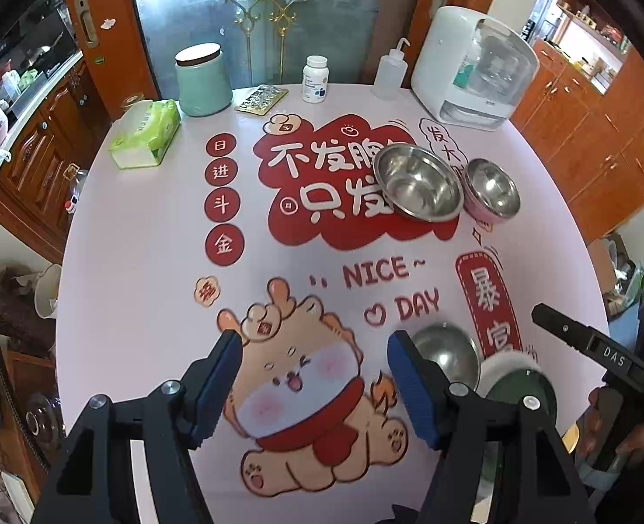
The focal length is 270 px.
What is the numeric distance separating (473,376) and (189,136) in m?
0.597

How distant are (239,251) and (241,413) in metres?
0.207

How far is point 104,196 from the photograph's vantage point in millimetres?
357

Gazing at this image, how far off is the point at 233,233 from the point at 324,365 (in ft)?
0.699

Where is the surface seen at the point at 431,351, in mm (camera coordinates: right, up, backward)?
(129, -104, -286)

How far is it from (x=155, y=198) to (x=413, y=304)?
426mm

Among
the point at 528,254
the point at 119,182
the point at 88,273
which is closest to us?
the point at 88,273

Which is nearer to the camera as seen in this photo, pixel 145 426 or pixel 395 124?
pixel 145 426

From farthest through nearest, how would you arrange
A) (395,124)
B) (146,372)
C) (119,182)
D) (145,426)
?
(395,124), (119,182), (146,372), (145,426)

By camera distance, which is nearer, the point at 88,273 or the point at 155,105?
the point at 88,273

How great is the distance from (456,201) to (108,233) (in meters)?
0.556

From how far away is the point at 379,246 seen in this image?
0.376 m

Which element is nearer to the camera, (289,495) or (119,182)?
(289,495)

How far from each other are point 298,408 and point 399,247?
257 mm

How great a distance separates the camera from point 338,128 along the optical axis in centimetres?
47.2

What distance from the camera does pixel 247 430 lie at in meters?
0.260

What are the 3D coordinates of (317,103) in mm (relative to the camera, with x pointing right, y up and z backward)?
(-6, 337, -501)

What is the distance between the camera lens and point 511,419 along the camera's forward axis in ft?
0.198

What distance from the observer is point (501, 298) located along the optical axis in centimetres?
36.9

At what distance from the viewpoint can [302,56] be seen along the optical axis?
1.636 ft

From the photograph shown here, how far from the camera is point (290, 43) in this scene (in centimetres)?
45.9

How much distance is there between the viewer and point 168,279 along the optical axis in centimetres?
31.9

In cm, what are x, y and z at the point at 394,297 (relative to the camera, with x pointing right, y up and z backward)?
(9.7, -4.7, -34.8)
